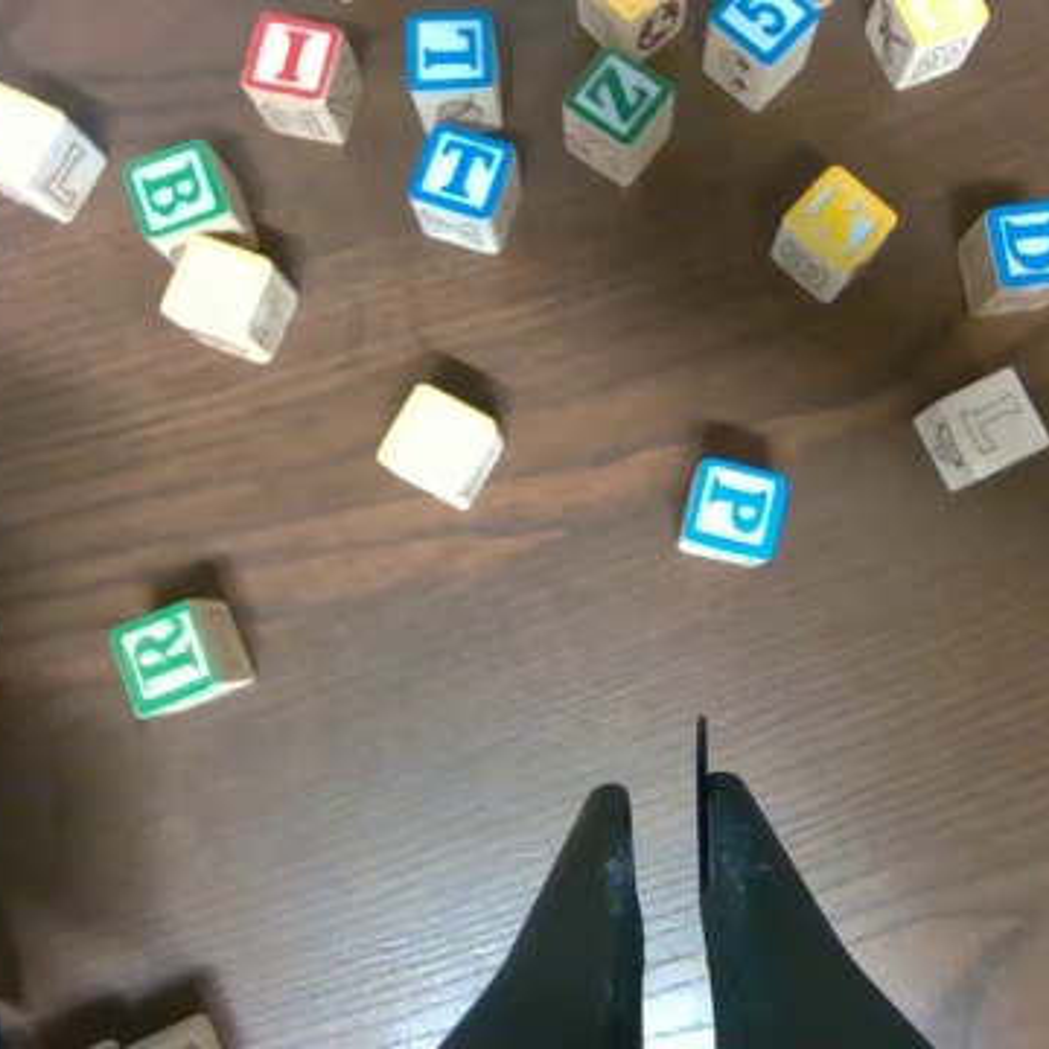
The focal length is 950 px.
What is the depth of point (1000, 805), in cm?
33.8
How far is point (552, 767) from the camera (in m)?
0.333
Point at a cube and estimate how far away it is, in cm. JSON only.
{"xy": [983, 426], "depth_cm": 32.5}
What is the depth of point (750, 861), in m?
0.075
